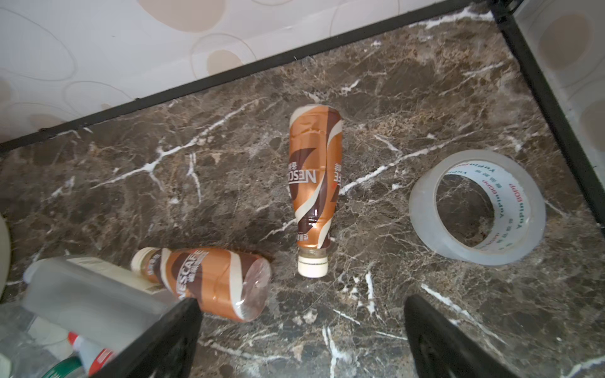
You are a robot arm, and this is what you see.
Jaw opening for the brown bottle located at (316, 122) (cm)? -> Close to 5.0 cm.
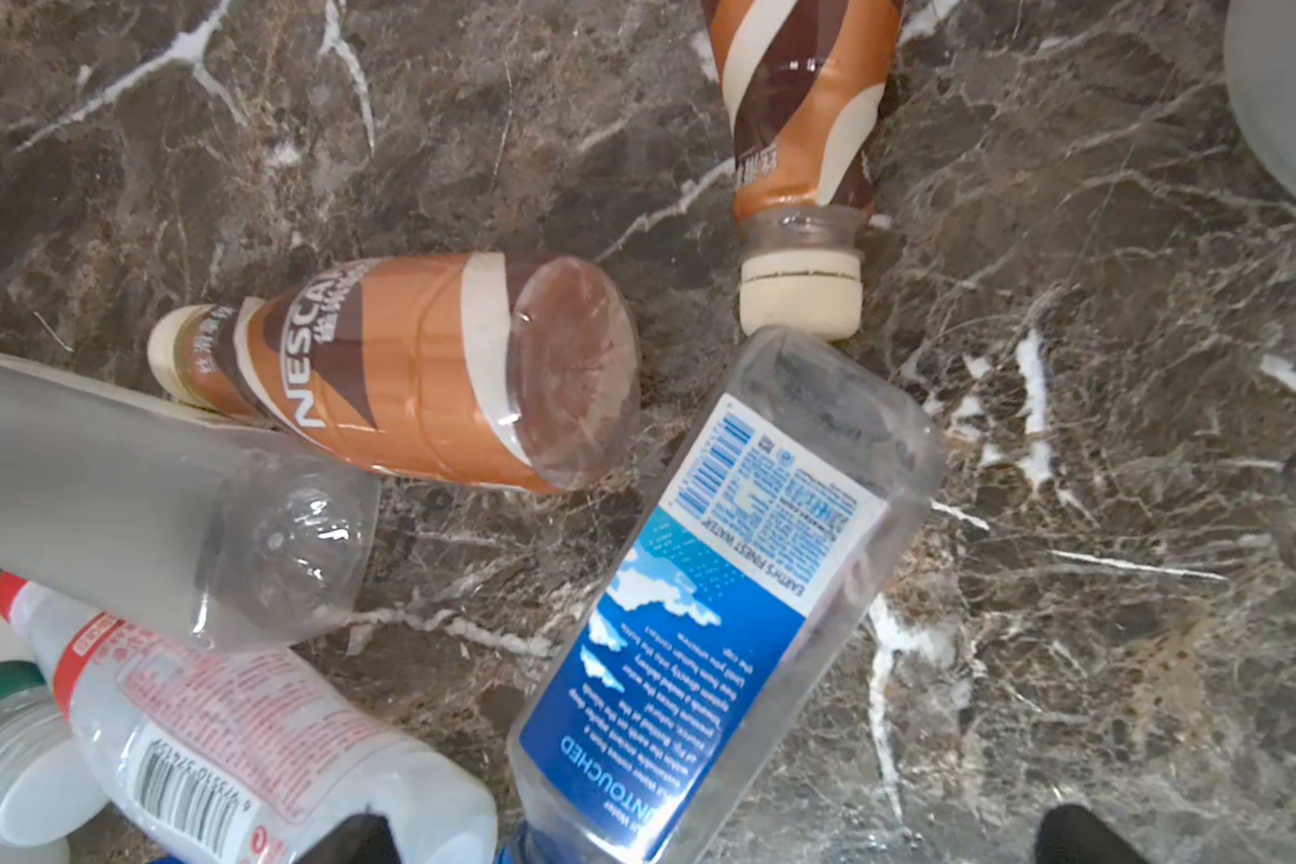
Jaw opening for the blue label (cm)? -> Close to 3.9 cm.
